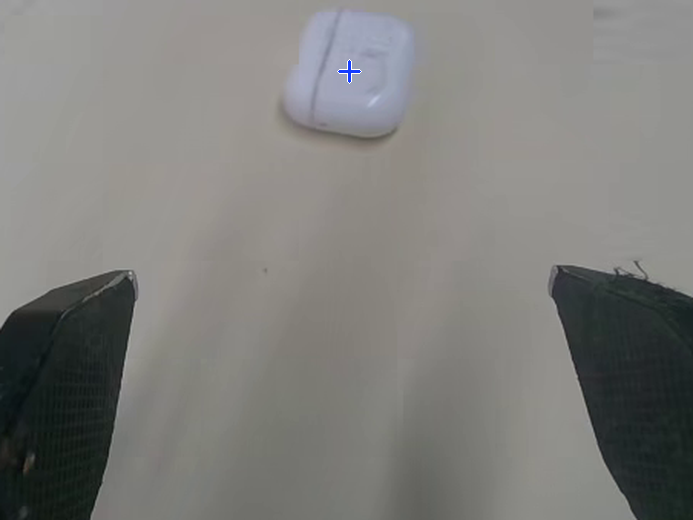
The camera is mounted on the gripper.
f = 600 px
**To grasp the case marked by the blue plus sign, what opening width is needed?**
4.2cm

